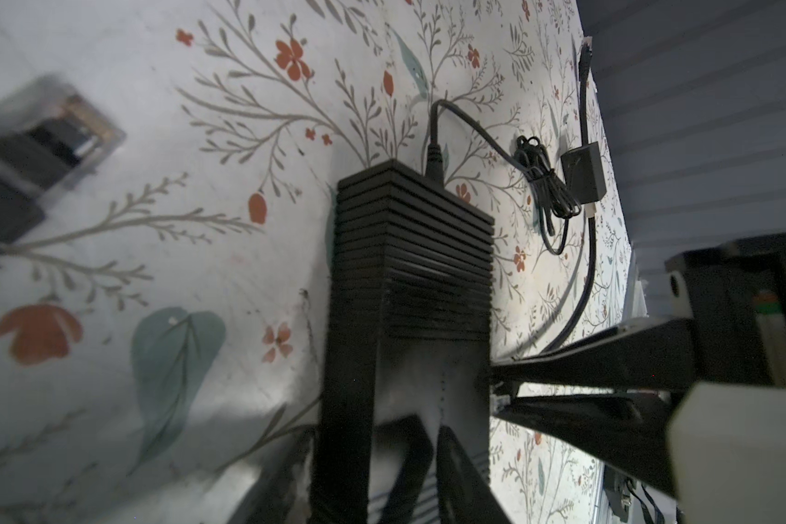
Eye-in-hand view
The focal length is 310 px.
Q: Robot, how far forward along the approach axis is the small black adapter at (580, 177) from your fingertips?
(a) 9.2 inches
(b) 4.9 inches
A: a
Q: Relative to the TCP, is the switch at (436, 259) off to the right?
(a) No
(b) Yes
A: b
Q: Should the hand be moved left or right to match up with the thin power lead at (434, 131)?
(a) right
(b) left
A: a
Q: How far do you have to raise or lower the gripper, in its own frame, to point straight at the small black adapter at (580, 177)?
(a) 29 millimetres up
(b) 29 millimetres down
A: a
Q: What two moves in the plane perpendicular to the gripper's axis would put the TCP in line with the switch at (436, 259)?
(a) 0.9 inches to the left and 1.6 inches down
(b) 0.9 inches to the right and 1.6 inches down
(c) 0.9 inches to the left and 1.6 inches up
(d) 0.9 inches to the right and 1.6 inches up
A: d
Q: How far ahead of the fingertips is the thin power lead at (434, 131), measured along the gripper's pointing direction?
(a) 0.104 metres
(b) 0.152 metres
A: a
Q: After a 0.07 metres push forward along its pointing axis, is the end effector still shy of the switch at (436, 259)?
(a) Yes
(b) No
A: b
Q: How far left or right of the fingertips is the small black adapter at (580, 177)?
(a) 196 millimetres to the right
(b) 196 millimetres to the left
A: a
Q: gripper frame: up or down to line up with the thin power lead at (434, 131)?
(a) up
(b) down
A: a
